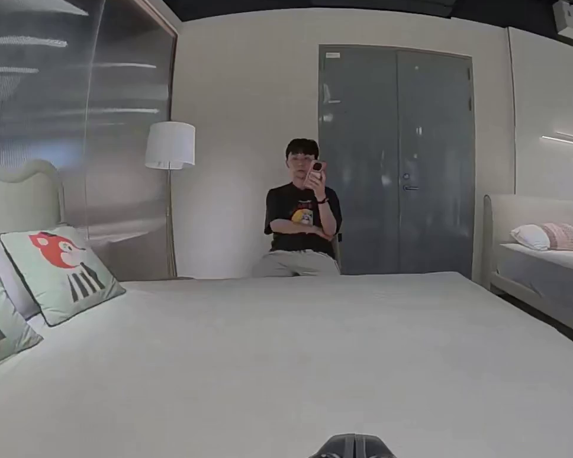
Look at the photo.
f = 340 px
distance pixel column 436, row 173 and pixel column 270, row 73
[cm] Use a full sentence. The distance of pixel column 436, row 173 from pixel column 270, row 73 is about 176.9 centimetres.
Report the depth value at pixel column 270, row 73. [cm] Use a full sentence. The distance between the lens and pixel column 270, row 73 is 295.2 centimetres.
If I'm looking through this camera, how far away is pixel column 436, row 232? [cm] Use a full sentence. Pixel column 436, row 232 has a depth from the camera of 286.5 centimetres.
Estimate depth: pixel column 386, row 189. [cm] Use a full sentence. Along the camera's viewing axis, pixel column 386, row 189 is 289.5 centimetres out.
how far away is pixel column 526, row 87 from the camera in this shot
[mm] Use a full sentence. The estimated depth of pixel column 526, row 87 from the camera is 2621 millimetres.
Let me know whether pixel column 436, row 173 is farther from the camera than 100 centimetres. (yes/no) Yes.
